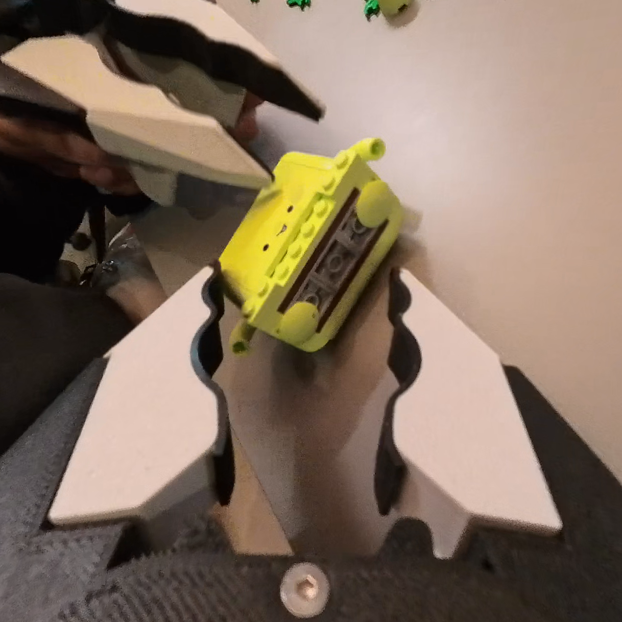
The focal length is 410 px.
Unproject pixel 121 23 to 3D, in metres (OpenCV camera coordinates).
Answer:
(-0.076, -0.115, 0.163)

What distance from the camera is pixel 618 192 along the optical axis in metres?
0.127

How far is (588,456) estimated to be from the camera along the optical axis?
2.80 inches

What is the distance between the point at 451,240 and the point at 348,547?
11.2cm

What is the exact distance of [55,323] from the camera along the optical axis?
219 millimetres

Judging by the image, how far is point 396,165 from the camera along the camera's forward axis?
0.564ft

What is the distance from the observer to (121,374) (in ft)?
0.285

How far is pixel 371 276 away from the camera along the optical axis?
6.03 inches

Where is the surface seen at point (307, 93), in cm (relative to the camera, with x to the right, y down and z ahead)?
(-0.1, -8.3, 15.5)

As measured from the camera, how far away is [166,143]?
0.139m

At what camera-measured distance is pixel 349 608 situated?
4.9 cm

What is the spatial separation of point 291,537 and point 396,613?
0.363 feet

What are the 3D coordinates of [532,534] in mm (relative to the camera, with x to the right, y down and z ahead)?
(33, 33, 61)

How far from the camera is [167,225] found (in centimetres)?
24.5

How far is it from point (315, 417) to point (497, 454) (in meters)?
0.092
